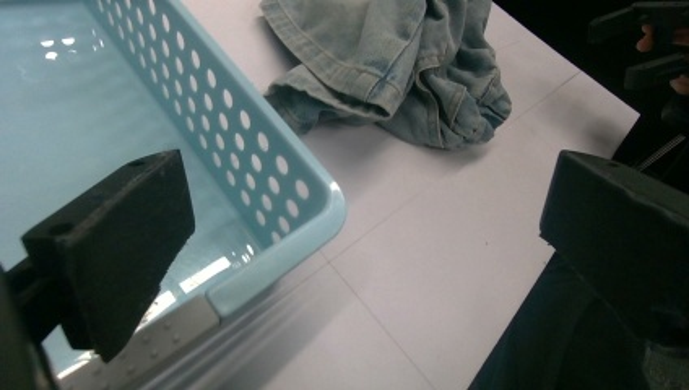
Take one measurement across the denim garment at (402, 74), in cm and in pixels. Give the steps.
Real size: about 17.1 cm
Edge pixels: (285, 74), (499, 74)
Size in pixels = 499 - 285 = 214 px
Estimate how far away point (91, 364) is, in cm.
8.7
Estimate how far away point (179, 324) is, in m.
0.10
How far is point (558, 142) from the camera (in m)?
0.40
